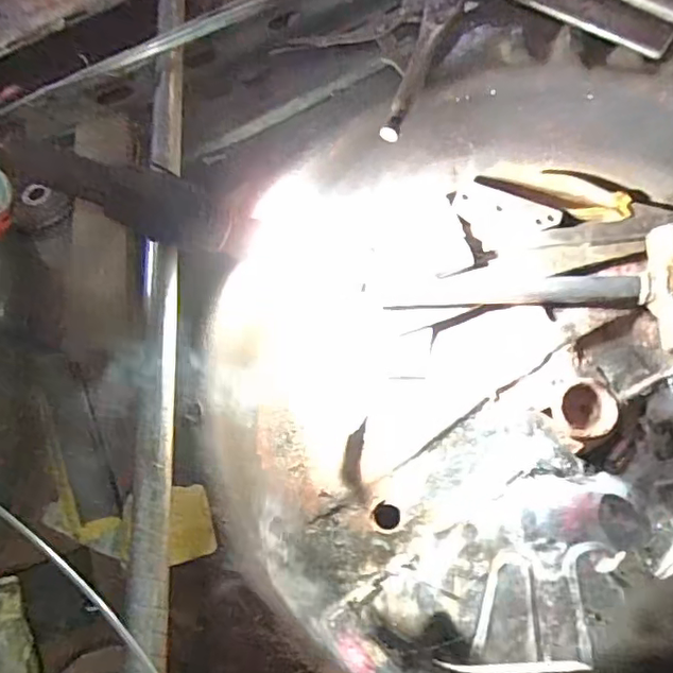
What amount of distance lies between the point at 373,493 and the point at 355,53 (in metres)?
0.452

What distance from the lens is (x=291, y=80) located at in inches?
25.35

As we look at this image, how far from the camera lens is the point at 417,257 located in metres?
0.673

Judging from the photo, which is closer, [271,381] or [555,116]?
[271,381]

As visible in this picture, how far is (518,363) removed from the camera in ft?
2.117

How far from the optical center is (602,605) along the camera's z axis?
536mm

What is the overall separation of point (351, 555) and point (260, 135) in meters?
0.410

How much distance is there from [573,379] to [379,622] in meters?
0.286

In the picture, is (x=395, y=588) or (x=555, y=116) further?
(x=555, y=116)

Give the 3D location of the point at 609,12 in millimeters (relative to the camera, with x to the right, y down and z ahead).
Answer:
(278, -330, 633)

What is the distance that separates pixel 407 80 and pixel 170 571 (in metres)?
0.494

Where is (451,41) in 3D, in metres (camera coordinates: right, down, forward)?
(0.119, -0.305, 0.645)

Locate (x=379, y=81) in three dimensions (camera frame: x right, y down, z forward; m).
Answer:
(0.044, -0.264, 0.644)

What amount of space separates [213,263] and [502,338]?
1.011ft

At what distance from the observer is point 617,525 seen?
55.9 cm

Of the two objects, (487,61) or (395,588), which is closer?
(395,588)

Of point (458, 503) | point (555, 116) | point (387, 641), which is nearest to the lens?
point (387, 641)

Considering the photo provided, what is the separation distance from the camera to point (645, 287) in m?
0.637

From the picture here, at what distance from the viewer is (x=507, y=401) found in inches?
23.66

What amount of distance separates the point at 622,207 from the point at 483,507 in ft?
1.219

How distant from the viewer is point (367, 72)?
65.0cm

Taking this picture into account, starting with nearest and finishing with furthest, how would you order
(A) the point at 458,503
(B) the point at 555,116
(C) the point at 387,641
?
(C) the point at 387,641, (A) the point at 458,503, (B) the point at 555,116

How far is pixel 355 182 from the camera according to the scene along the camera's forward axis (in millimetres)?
672
